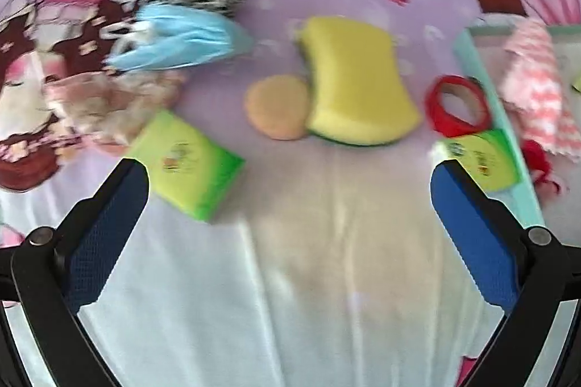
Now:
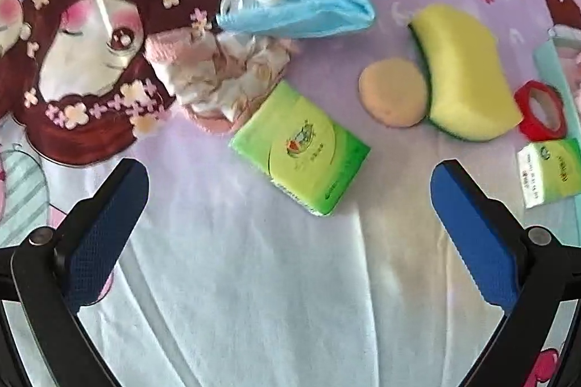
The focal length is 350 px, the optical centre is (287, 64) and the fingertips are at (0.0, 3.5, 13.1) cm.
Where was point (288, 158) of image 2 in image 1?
[166, 174]
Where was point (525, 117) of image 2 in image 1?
[433, 115]
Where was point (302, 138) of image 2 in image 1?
[178, 156]
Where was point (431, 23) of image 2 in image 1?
[312, 37]
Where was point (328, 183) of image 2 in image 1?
[203, 194]
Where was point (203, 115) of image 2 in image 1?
[101, 142]
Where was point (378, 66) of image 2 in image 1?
[264, 84]
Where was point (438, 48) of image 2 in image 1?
[318, 60]
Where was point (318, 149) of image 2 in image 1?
[192, 165]
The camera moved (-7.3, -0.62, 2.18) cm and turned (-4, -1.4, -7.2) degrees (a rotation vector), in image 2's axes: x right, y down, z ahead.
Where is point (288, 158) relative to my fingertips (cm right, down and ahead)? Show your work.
Match in image 1: (166, 174)
Lens distortion: too large to triangulate
Depth by eye ≈ 17.4 cm
Right of the camera = (x - centre x) * depth / focal length = (288 - 287) * 17.4 / 350 = 0.0 cm
Down from the camera = (y - centre y) * depth / focal length = (158 - 64) * 17.4 / 350 = 4.7 cm
Offset = (right, down, depth) - fingertips = (0.0, 4.7, 17.4) - (0.0, 3.5, 13.1) = (0.0, 1.2, 4.3) cm
If I closed now, would that point be between the fingertips? no
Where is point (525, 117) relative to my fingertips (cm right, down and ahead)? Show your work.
Match in image 1: (433, 115)
Lens distortion: too large to triangulate
Depth by eye ≈ 23.0 cm
Right of the camera ≈ 19.1 cm
Down from the camera ≈ 4.2 cm
Offset = (right, down, depth) - fingertips = (19.1, 4.2, 23.0) - (0.0, 3.5, 13.1) = (19.1, 0.7, 9.9) cm
If I closed now, would that point be between the fingertips? no
